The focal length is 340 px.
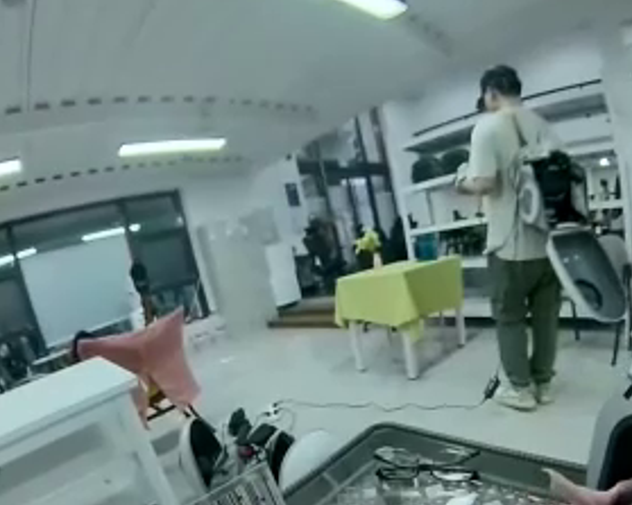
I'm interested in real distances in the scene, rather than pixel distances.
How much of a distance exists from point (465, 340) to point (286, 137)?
3.592 m

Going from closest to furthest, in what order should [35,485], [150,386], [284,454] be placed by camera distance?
[35,485]
[284,454]
[150,386]

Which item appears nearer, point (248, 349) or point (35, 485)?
point (35, 485)

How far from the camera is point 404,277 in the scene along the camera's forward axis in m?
2.095

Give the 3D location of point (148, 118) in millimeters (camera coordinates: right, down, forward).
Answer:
(-1608, -1384, 3281)

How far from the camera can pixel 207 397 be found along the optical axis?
8.758ft

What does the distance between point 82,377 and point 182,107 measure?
3.258 metres

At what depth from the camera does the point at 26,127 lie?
8.357 feet

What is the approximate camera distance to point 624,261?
191.8cm

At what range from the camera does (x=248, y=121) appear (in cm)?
409.4

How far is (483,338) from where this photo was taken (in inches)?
107.04

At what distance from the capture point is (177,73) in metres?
3.007

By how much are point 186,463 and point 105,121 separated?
124.40 inches

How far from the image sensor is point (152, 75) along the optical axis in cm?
289.4

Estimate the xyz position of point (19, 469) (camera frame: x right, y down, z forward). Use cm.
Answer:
(-95.6, 60.6, 72.0)

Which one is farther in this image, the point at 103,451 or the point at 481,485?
the point at 103,451

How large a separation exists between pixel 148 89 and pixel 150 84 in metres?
0.090

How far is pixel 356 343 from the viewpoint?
253.9 cm

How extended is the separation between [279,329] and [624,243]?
4.189 m

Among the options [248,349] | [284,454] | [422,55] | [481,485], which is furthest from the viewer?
[248,349]

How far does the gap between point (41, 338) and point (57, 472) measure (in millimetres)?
4162

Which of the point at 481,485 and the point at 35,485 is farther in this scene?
the point at 35,485

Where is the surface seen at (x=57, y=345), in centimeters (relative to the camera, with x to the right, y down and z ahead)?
(-344.0, 101.9, 379.9)
